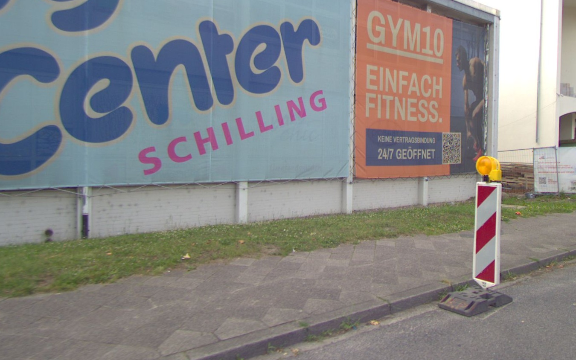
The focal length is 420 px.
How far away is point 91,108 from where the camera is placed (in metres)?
9.49

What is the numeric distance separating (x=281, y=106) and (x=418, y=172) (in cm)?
619

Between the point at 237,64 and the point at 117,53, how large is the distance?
9.45ft

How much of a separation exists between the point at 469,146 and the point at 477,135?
0.77 meters

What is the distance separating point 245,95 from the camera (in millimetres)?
11363

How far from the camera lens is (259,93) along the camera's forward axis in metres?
11.6

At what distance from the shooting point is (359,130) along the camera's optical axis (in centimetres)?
1360

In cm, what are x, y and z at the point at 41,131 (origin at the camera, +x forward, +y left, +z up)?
(911, 498, 96)

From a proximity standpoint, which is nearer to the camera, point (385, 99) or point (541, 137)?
point (385, 99)

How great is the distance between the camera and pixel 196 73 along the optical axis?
35.0 ft

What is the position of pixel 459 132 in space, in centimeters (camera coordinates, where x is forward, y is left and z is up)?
(1636, -688, 183)

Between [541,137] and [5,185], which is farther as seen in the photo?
[541,137]

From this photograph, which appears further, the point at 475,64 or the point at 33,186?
the point at 475,64

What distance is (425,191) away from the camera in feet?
51.1

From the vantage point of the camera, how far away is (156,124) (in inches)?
404

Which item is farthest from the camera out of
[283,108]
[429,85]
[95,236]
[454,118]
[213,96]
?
[454,118]

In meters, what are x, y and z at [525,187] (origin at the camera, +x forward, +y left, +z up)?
(17.52, -10.31, -0.36)

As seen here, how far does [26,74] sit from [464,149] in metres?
14.6

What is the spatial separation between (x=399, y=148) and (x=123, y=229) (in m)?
9.09

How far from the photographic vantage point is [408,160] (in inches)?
587

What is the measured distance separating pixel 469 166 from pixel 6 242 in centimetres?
1527

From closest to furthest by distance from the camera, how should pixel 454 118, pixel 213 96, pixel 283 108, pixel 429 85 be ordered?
pixel 213 96 < pixel 283 108 < pixel 429 85 < pixel 454 118

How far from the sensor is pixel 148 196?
34.9ft
